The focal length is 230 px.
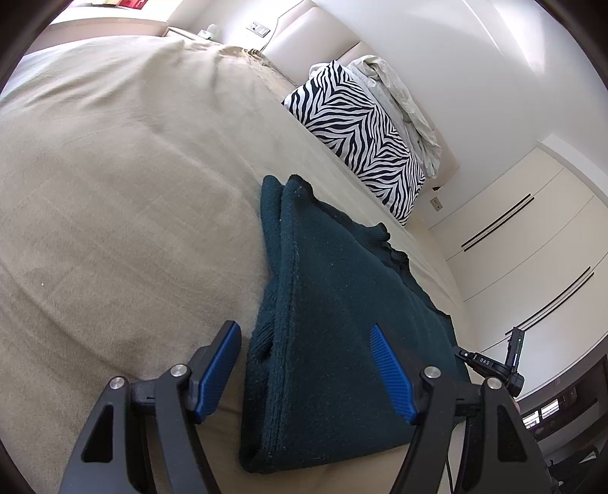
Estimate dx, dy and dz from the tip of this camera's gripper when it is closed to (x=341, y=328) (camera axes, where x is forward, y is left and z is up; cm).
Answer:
(3.6, -2.8, -1.3)

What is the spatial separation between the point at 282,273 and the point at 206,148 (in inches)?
5.56

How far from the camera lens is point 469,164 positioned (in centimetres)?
178.2

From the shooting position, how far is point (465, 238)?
6.569ft

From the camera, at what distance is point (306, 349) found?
13.2cm

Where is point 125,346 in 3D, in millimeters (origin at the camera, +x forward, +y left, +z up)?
(72, 75, -35)

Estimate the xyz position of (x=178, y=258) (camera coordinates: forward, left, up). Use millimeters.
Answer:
(115, 69, 2)

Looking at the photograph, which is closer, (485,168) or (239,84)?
(239,84)

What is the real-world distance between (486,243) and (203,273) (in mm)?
2477

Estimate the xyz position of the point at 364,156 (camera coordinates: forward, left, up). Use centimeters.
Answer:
(68.5, -19.6, 34.6)

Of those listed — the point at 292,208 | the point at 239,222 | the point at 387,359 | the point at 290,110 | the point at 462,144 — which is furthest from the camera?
the point at 462,144

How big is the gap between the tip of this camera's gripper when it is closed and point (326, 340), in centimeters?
2.9

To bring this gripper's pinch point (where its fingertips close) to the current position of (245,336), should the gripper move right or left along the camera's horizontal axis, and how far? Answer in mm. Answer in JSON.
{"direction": "left", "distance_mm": 33}

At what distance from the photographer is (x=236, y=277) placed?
14.2cm

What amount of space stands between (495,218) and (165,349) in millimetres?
2662

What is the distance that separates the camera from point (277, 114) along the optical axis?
1.430ft

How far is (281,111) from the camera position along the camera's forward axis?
1.579 feet

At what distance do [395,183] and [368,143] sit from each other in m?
0.17

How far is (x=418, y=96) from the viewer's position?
1.39 meters

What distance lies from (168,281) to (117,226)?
1.65 inches

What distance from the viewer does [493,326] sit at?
4.644 feet

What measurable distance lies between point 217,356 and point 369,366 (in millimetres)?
128

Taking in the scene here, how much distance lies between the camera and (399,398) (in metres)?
0.07

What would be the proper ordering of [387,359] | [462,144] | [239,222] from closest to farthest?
[387,359] → [239,222] → [462,144]

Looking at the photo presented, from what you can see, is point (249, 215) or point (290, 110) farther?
point (290, 110)

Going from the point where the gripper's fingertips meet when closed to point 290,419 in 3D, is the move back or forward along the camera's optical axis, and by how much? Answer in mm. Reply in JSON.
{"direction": "back", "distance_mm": 33}

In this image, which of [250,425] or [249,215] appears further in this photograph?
[249,215]
